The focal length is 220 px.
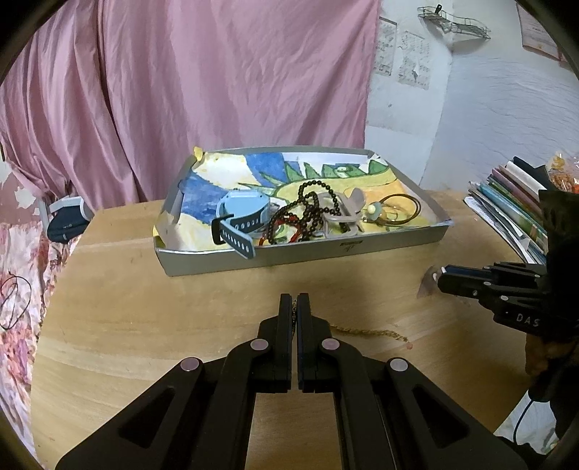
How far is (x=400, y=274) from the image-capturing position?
0.218 metres

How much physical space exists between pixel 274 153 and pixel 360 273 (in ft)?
0.893

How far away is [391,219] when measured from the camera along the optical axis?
0.280 m

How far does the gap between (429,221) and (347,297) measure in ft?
0.632

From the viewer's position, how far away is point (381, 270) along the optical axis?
0.221 meters

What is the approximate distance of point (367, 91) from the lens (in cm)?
64.8

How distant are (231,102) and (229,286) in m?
0.702

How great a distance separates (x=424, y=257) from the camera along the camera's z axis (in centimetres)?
24.0

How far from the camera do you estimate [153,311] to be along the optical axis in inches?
6.53

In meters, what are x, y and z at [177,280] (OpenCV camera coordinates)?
(-0.110, 0.035, 0.195)

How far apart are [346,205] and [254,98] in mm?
631

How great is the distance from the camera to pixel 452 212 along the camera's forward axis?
332 millimetres

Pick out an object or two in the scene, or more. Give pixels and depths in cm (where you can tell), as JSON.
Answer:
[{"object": "dark bead necklace", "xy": [311, 203]}, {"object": "blue watch", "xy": [242, 213]}, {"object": "grey tray", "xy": [326, 253], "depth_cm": 21.7}, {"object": "gold chain", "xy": [369, 331]}, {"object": "pink curtain", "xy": [217, 90], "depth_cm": 59.7}]

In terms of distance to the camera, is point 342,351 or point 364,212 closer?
point 342,351

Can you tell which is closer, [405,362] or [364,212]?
[405,362]

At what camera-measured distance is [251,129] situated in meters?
0.717

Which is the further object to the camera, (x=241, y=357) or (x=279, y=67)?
(x=279, y=67)

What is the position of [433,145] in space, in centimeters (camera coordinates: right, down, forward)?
(76.2, -52.4, 92.2)
